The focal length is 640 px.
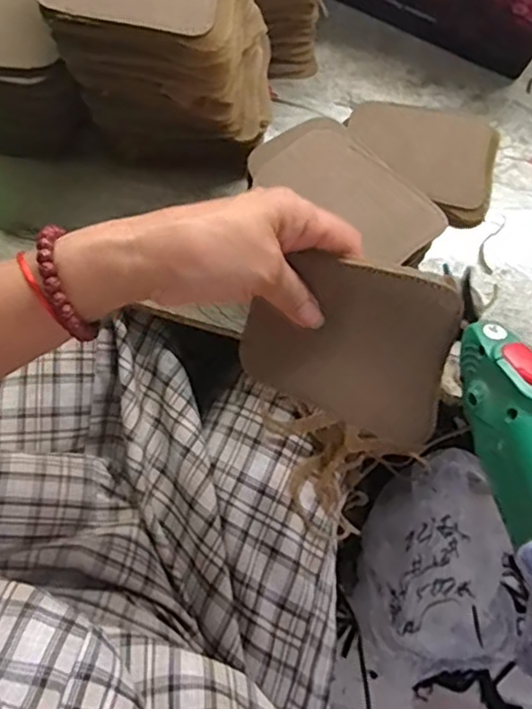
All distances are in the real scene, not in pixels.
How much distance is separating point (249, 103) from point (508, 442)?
293 millimetres

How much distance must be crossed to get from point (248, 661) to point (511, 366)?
267 millimetres

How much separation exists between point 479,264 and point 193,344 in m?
0.253

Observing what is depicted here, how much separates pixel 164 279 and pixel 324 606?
27.7 centimetres

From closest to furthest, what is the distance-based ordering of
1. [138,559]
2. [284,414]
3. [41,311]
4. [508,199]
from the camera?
1. [41,311]
2. [138,559]
3. [284,414]
4. [508,199]

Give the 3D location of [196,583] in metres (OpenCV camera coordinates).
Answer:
(-0.049, 0.152, 0.446)

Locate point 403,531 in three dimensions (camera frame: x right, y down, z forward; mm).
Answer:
(170, 218, 848)

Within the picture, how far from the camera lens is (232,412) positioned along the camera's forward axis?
48.5 centimetres

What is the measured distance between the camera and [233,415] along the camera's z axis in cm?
48.3

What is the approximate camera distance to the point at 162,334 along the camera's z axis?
49.5 centimetres

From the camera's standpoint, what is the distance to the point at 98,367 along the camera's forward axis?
48.4 centimetres

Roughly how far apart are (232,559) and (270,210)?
0.248 m

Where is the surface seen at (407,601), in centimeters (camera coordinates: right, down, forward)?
(16.6, 29.3, 81.4)

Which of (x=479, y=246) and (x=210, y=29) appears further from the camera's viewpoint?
(x=479, y=246)

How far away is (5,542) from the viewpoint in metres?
0.420

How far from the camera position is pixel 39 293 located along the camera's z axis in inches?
11.36

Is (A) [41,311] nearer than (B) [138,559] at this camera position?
Yes

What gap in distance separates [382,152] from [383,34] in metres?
0.143

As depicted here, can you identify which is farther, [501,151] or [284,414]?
[501,151]

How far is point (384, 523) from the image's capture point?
0.875 meters

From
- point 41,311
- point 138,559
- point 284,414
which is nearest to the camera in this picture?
point 41,311

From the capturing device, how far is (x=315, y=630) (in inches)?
17.74

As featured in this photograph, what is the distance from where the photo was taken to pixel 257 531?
45.0cm
